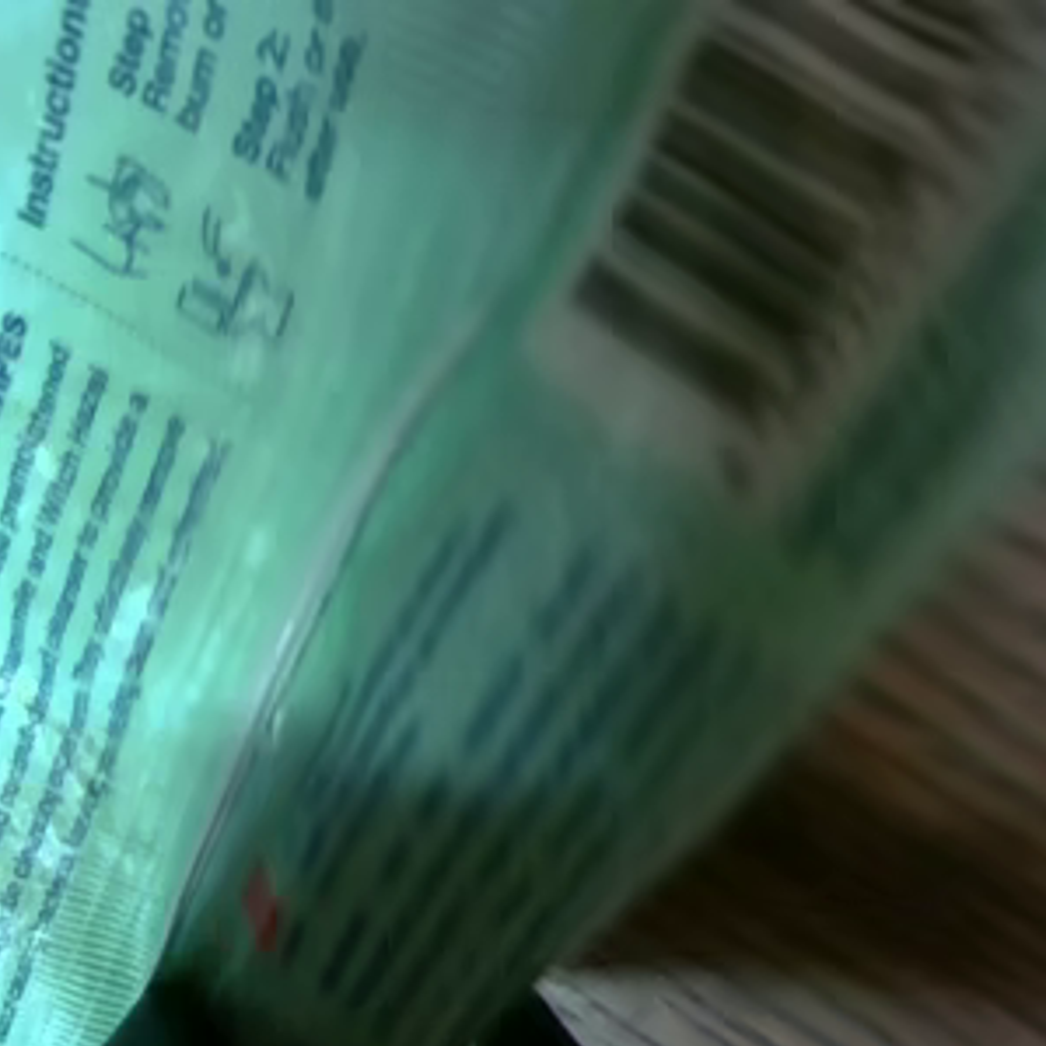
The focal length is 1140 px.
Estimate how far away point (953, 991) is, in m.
0.09
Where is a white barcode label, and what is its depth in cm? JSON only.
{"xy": [858, 110], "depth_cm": 7.0}
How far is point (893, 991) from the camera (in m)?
0.10
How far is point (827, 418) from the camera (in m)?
0.08
